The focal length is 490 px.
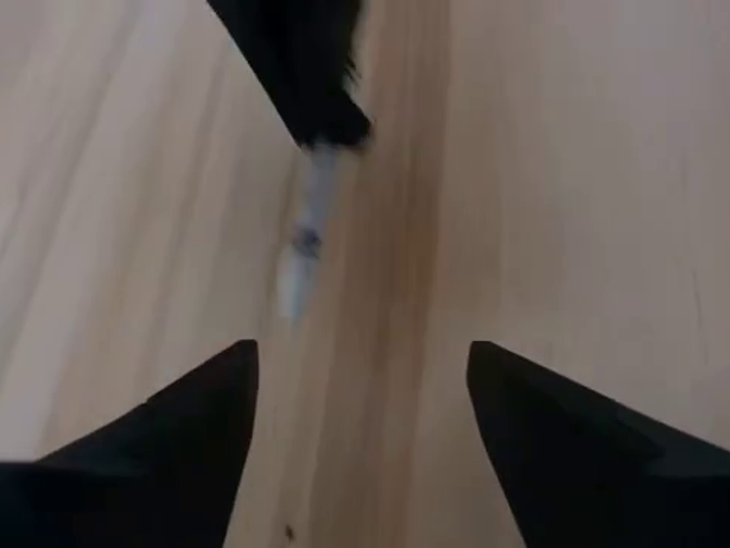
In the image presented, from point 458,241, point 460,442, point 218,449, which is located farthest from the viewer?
point 458,241

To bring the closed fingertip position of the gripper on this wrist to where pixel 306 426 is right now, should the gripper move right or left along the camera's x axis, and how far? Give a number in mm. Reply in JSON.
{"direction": "left", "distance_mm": 18}

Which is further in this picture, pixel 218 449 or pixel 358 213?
pixel 358 213

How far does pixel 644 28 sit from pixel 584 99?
0.04 m

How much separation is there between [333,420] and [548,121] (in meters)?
0.12

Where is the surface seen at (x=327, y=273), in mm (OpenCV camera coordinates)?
(-12, 0, 154)

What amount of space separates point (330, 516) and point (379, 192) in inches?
3.83

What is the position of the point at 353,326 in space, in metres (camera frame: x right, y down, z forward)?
(-0.004, 0.016, 0.146)

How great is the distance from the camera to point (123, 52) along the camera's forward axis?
0.21 m

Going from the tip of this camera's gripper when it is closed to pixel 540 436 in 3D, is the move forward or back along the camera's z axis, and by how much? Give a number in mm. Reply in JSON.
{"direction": "back", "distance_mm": 29}

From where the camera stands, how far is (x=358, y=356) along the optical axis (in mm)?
142

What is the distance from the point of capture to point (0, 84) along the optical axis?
0.712 ft

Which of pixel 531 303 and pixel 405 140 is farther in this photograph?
pixel 405 140

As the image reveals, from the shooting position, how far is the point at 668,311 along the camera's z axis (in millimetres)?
134

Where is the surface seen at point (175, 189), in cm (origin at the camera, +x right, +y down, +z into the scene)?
(-7.0, -3.1, 17.6)

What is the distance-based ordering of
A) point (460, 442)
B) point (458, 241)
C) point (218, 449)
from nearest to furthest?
point (218, 449), point (460, 442), point (458, 241)

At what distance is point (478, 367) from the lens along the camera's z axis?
0.10 m

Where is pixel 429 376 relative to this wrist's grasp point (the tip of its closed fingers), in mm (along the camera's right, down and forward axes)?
(16, 8, 27)

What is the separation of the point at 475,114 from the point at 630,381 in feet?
0.31

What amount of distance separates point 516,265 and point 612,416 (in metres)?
0.08

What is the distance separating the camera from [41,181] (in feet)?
0.62

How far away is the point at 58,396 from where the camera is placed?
0.15 meters

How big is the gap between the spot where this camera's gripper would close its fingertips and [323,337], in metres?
0.04

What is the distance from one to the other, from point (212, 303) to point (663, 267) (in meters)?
0.13

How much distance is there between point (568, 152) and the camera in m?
0.16

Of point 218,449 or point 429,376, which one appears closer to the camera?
point 218,449

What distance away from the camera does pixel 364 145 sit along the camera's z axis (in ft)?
0.56
